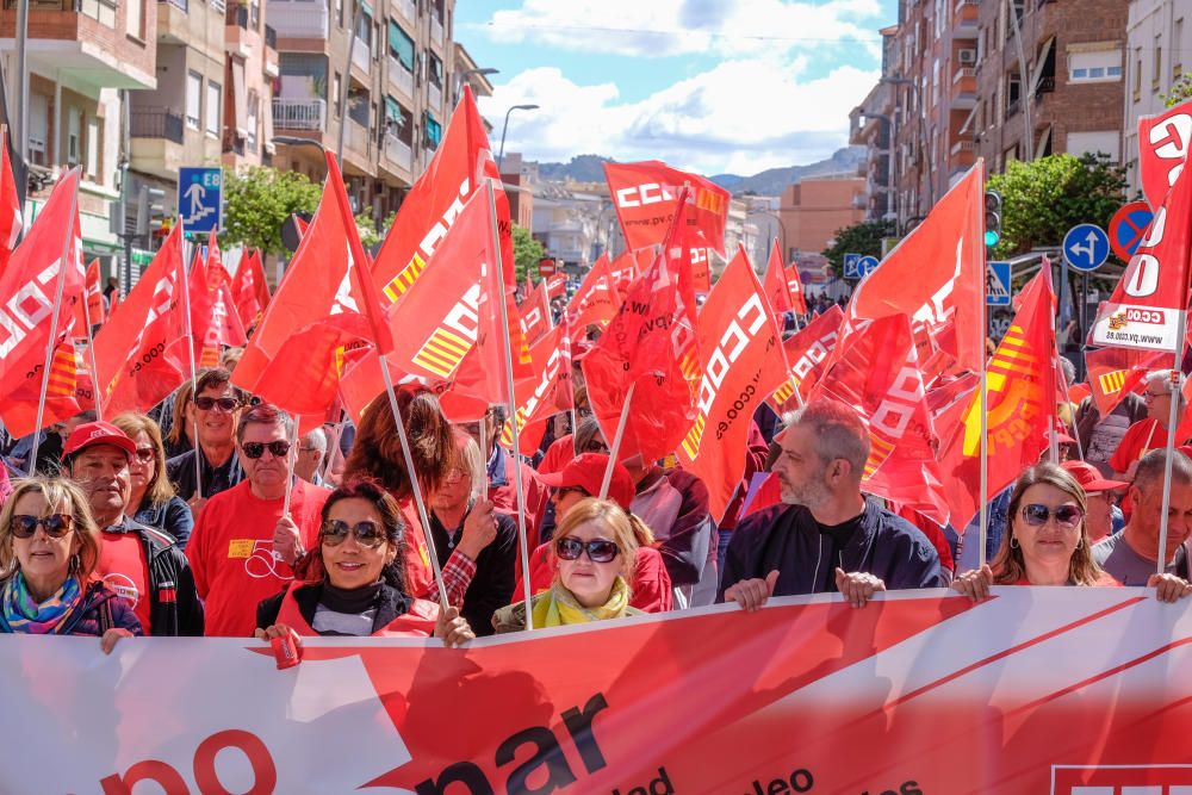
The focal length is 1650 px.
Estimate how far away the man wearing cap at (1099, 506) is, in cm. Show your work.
Edges: (1069, 460), (1100, 540)
Real span ≈ 35.6 cm
Apparent span = √((1100 - 1069)² + (540 - 460)²) = 86 px
Depth = focal length · real span / apparent span = 1650 · 35.6 / 86 = 683.0 cm
